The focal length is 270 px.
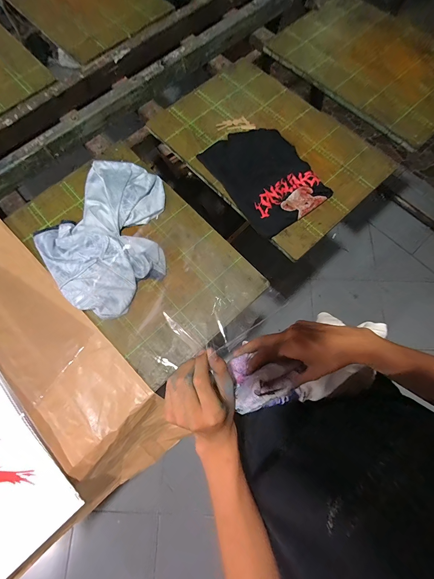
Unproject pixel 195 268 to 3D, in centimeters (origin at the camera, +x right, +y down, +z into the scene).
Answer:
(-5.1, -5.1, 63.4)

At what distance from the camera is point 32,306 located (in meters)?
0.611

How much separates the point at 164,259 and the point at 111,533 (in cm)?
133.2

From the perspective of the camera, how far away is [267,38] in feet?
3.069

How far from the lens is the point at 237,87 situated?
82.6 cm

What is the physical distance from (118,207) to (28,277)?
10.61 inches

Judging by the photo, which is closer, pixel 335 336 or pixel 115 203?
pixel 335 336

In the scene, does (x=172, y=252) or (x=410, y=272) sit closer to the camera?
(x=172, y=252)

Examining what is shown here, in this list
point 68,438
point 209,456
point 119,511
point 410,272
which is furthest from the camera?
point 410,272

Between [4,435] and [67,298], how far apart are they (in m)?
0.287

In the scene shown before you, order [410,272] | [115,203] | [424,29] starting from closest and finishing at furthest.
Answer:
[115,203] → [424,29] → [410,272]

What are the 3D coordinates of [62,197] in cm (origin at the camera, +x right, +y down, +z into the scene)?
(-40.7, -24.2, 70.5)

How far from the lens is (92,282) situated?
0.598 meters

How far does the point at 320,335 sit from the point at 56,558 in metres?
1.904

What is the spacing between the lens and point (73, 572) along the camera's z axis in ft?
3.763

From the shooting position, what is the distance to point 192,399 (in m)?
0.299

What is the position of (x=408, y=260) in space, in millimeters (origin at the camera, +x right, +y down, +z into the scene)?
(1101, -166, 1528)

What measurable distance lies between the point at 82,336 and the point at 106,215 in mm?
288

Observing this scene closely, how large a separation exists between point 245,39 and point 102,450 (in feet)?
4.269

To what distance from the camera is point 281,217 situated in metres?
0.664

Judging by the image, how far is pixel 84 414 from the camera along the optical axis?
538 mm

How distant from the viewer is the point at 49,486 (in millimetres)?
487

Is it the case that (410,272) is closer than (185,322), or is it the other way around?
(185,322)
